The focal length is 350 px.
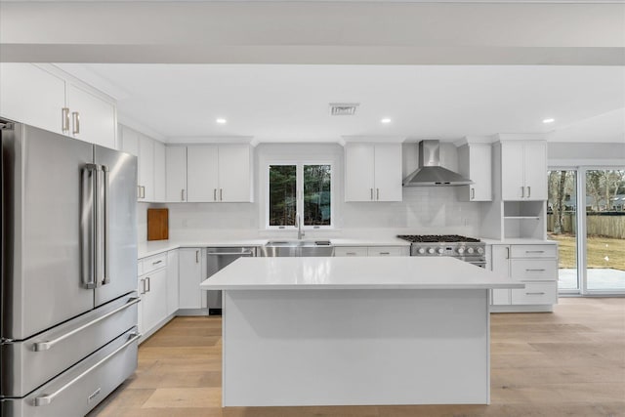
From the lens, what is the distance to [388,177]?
4.77 m

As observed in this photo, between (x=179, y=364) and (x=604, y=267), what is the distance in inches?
240

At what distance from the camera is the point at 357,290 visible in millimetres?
2318

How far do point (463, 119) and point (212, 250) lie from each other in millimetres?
3298

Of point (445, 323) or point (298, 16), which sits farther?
point (445, 323)

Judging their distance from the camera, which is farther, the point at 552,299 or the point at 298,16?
the point at 552,299

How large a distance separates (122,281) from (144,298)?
38.1 inches

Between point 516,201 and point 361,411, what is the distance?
4043 millimetres

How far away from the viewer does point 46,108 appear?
2195 millimetres

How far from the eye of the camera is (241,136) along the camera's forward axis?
459 cm

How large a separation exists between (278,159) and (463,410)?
12.4ft

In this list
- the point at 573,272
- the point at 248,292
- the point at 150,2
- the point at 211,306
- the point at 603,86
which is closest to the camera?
the point at 150,2

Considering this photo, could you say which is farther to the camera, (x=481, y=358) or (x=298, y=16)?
(x=481, y=358)

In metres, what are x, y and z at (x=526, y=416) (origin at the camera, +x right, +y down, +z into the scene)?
(1.37, 1.33, 2.24)

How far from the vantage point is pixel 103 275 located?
2293mm

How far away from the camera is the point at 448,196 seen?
5.09 m

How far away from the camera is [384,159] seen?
4766mm

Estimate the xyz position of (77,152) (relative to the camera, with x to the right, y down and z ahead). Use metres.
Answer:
(-1.44, -0.34, 2.15)

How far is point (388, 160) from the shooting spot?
15.6ft

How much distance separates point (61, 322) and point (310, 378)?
1.51 metres

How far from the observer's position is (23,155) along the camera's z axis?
1.78 meters

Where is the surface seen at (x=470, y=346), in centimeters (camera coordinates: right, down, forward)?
(104, 91, 231)

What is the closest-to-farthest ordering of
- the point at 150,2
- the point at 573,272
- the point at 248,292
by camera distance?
the point at 150,2
the point at 248,292
the point at 573,272
